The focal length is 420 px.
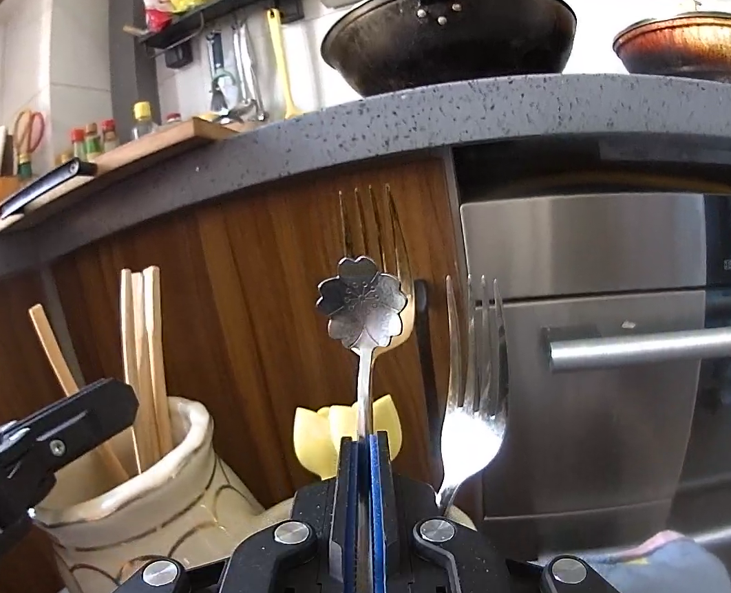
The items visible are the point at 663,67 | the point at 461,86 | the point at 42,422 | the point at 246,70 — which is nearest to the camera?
the point at 42,422

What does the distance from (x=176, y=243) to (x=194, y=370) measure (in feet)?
0.416

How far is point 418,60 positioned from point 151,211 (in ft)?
1.101

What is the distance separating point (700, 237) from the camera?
254mm

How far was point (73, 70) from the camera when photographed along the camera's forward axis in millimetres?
742

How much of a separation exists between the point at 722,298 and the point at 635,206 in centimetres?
11.3

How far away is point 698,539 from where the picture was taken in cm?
26.4

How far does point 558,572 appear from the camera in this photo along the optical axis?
0.194ft

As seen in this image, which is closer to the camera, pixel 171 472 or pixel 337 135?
pixel 171 472

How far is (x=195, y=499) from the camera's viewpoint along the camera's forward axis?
116mm

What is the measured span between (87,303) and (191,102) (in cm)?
71.2

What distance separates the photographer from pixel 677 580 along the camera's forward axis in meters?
0.150

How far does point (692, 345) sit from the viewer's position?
234 millimetres

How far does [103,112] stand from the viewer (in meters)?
0.855

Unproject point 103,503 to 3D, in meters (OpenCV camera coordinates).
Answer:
(-0.075, 0.056, 0.092)

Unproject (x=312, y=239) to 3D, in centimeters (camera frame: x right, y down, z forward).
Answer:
(-4.2, -4.6, 33.4)

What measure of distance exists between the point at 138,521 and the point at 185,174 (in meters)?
0.285

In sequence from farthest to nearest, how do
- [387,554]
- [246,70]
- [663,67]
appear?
[246,70] → [663,67] → [387,554]

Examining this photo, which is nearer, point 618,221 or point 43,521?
point 43,521

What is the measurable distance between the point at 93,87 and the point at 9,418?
2.844ft

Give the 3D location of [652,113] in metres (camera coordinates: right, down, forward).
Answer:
(0.192, -0.132, 0.221)

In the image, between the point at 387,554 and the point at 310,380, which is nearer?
the point at 387,554

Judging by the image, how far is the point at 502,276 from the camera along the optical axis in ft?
0.997
